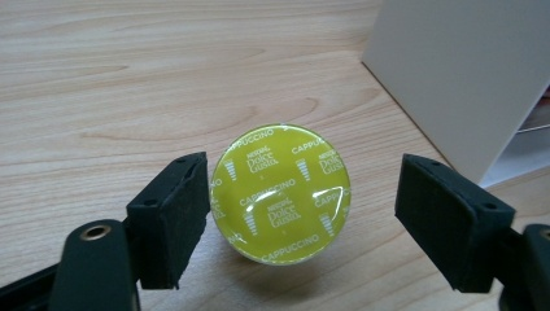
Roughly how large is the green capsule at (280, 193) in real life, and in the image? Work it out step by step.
Actual size ~ 5.0 cm
Edges: (280, 125), (280, 264)
Apparent size = 264 - 125 = 139 px
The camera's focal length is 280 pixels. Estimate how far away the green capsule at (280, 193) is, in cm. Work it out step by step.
Depth = focal length * actual size / apparent size = 280 * 5.0 / 139 = 10.1 cm
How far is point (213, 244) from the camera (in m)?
0.124
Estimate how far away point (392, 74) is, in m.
0.195
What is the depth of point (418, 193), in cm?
8.5
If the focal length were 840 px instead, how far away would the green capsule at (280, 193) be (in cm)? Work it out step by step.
Depth = focal length * actual size / apparent size = 840 * 5.0 / 139 = 30.2 cm
